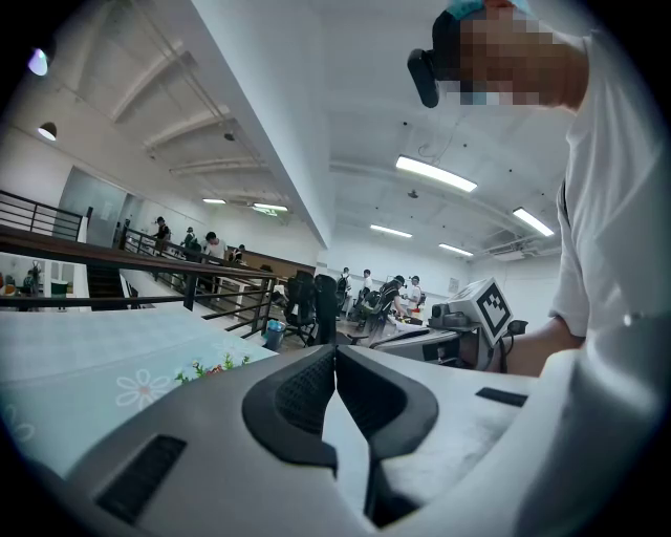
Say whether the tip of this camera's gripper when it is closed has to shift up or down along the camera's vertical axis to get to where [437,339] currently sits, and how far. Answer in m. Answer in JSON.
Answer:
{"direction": "down", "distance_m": 0.028}

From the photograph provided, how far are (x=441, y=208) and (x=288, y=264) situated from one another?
5.011m

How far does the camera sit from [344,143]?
8.272ft

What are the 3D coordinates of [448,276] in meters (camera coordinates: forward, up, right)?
(5.130, -0.320, 4.154)

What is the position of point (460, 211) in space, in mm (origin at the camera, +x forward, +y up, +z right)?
(3231, 1410, 3124)

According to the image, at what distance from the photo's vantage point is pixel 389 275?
5.293m

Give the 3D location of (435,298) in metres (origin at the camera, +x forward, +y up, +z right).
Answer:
(5.092, -1.104, 3.593)

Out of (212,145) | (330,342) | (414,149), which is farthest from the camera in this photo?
(212,145)

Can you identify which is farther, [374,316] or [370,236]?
[370,236]

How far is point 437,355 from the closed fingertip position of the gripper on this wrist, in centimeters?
12.5

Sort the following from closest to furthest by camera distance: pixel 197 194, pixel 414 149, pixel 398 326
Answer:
pixel 398 326 → pixel 414 149 → pixel 197 194

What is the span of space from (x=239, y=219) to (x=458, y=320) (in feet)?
22.938

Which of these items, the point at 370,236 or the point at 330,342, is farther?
the point at 370,236

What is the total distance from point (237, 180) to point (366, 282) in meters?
5.309

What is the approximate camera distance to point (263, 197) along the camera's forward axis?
493.7 centimetres

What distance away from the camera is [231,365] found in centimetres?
26.5

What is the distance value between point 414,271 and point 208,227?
8381 millimetres

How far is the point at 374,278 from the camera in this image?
5.323m

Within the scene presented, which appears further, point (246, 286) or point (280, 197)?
point (280, 197)

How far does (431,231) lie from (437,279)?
5.906 feet

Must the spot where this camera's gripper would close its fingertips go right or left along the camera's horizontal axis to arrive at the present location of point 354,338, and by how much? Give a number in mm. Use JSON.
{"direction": "right", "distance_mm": 187}

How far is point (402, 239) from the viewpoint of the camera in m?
5.339

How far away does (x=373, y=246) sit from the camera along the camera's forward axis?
540.5cm

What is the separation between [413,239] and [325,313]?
16.277 ft

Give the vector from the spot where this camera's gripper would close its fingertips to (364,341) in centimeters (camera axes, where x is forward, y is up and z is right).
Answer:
(243.1, -120.8, 48.4)

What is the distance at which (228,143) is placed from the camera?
2.595 m

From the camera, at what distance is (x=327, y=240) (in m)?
4.979
